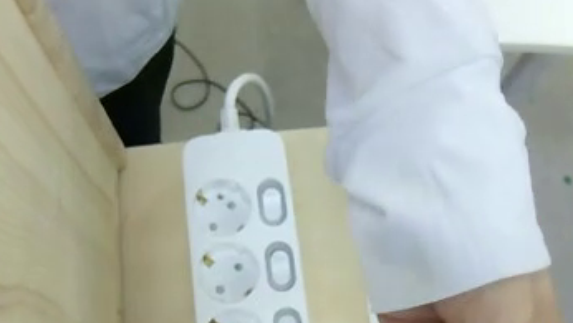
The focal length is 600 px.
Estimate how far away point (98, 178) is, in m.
0.36
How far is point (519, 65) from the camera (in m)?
0.77
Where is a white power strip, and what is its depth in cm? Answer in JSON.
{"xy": [249, 292], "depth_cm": 36.3}
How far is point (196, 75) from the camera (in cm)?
152.6
